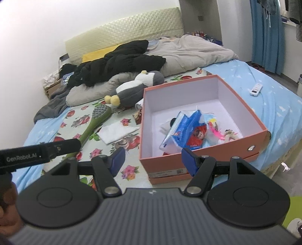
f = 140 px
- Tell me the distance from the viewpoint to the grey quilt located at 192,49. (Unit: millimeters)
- Roughly 1042 millimeters from the viewpoint.
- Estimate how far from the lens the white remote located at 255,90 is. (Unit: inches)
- 21.6 inches.
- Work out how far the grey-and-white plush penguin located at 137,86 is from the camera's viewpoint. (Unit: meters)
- Roughly 0.646 meters.
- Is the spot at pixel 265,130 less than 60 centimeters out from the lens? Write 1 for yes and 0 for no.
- 1
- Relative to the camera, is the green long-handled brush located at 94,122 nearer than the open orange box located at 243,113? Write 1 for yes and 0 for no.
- 0
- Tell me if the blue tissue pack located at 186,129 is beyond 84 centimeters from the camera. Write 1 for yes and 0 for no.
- 0
